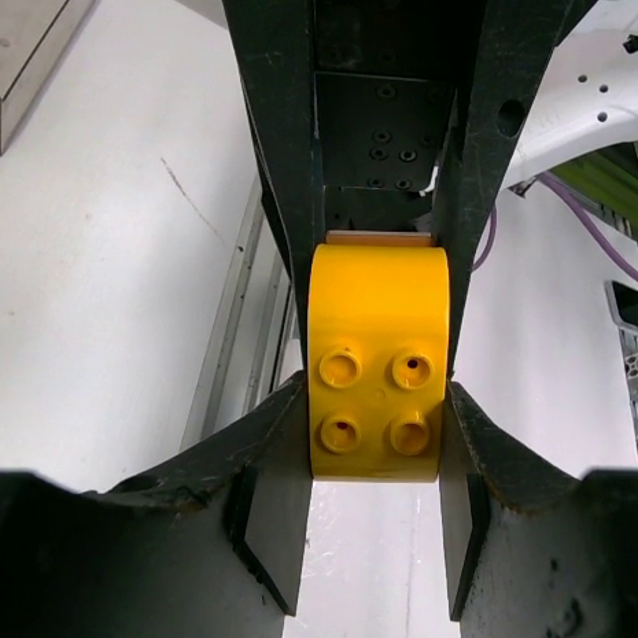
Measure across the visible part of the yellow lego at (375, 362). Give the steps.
Physical size ≈ 3.2 cm
Endpoints: (309, 361), (446, 365)
Apparent size = √((446 - 309)² + (365 - 361)²) = 137 px
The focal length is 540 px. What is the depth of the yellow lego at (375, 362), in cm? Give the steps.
Distance = focal length × physical size / apparent size = 540 × 3.2 / 137 = 12.6 cm
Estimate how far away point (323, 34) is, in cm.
14.5
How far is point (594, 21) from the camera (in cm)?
28.4
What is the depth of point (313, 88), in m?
0.143
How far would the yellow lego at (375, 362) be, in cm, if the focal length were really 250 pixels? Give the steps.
Distance = focal length × physical size / apparent size = 250 × 3.2 / 137 = 5.8 cm
